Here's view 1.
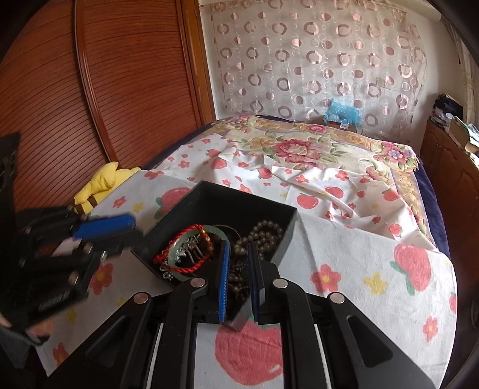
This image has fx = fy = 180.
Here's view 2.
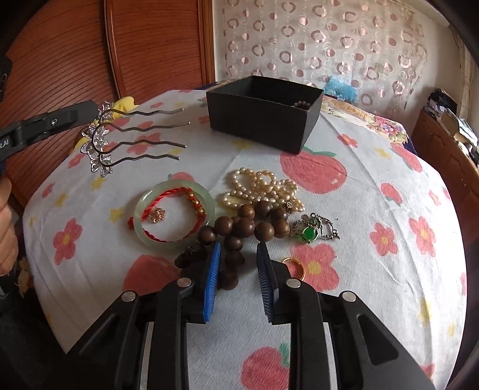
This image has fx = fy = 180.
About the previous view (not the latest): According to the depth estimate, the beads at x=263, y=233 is 21 cm from the camera.
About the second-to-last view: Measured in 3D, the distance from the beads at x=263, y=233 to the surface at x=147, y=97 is 101 cm.
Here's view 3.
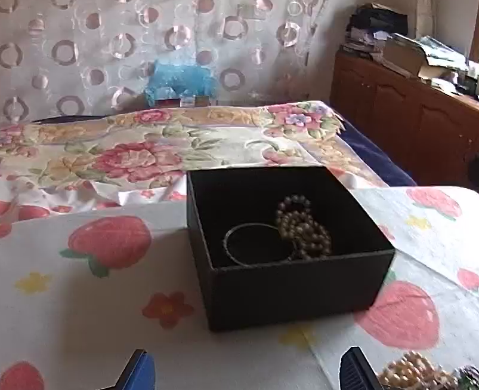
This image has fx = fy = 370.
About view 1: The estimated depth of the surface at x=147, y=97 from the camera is 81 cm.
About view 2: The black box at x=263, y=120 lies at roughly 19 cm from the camera.
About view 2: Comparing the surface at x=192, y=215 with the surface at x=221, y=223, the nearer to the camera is the surface at x=221, y=223.
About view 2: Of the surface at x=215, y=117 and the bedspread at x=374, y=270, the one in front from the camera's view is the bedspread at x=374, y=270.
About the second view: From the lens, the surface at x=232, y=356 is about 8 cm away.
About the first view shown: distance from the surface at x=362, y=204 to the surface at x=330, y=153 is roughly 44 cm
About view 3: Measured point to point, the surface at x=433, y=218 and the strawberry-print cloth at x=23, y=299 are 42 cm apart.
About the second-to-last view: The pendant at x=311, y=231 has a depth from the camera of 13 cm.
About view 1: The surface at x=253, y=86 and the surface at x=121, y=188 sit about 192 cm from each other.
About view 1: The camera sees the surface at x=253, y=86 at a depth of 176 cm.
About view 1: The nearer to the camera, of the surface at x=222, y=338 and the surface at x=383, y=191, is the surface at x=222, y=338.
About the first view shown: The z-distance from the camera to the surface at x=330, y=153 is 90 cm.
